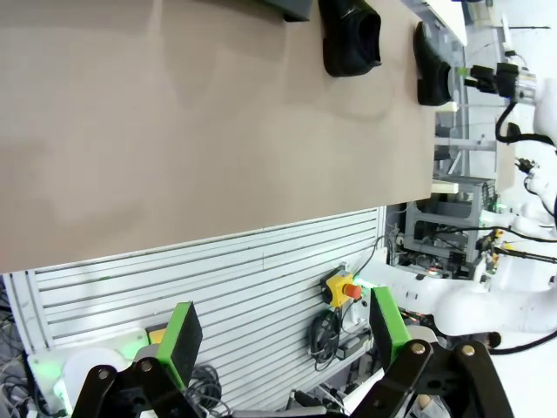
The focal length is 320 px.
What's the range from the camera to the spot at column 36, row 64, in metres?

That's 0.251 m.

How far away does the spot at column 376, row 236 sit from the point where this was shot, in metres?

1.027 m from the camera.

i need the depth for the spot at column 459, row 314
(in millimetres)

Roughly 694 mm.

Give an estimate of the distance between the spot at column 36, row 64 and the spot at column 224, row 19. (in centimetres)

That's roughly 27.3 cm.

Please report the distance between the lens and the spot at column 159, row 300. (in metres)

Close to 0.556 m.

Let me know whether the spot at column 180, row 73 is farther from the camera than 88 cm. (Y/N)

N

